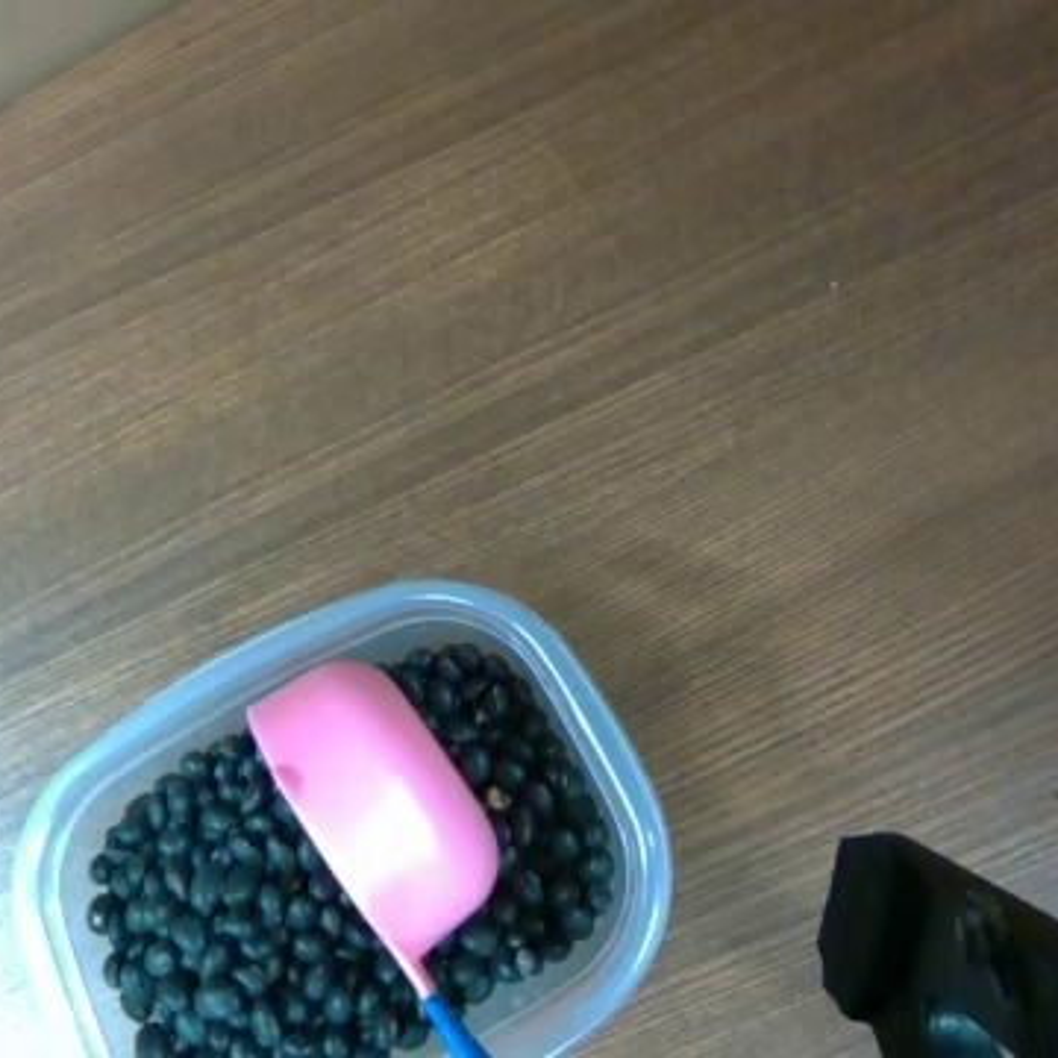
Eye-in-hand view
breadth of the pink scoop at pixel (x=365, y=777) = 35 mm
est. length of the pink scoop at pixel (x=365, y=777) = 67 mm
